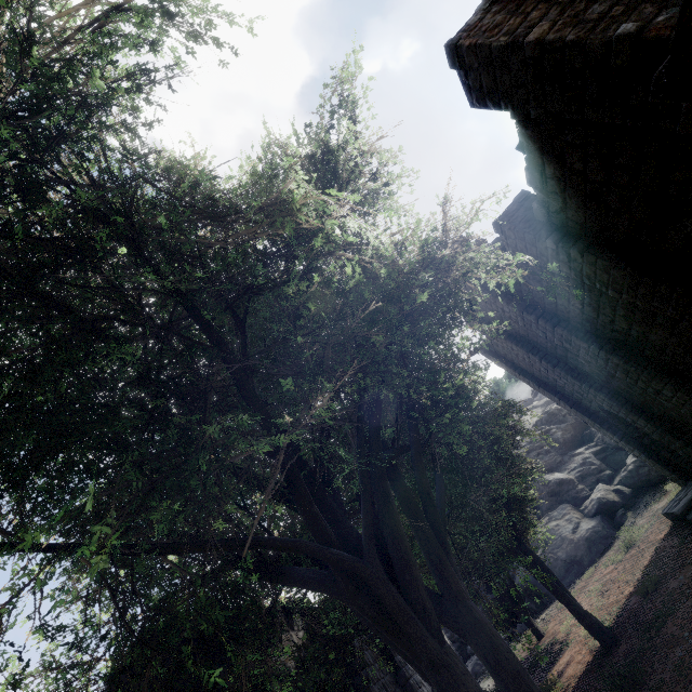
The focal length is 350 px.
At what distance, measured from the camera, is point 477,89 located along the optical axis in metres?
6.96

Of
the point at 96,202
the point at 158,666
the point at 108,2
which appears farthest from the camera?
the point at 158,666

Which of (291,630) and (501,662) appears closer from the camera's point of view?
(501,662)

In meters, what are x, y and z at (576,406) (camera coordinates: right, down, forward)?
(13.09, 3.40, 19.62)

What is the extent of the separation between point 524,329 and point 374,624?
50.9ft

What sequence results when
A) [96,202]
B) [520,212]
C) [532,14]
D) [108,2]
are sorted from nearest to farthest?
[96,202] < [108,2] < [532,14] < [520,212]

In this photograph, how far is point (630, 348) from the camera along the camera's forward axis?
11328 mm

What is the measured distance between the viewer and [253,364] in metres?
3.71

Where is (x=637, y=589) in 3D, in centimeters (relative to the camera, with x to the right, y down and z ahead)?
(1036, 867, 1230)

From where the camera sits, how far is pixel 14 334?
8.43 ft

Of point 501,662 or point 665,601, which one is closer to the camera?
point 501,662

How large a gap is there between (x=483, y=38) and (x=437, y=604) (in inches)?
361

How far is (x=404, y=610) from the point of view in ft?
11.6

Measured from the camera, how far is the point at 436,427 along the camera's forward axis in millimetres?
5941

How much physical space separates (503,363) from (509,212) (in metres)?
14.5

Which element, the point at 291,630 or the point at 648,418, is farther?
the point at 648,418

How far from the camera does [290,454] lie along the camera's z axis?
3.49 meters

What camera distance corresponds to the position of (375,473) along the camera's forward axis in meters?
4.66

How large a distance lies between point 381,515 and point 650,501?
26.0m

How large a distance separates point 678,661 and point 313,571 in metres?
10.1

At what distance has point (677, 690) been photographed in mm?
7457

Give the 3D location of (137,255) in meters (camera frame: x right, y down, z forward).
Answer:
(-1.61, -0.70, 2.67)

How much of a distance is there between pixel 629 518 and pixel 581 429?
42.0ft
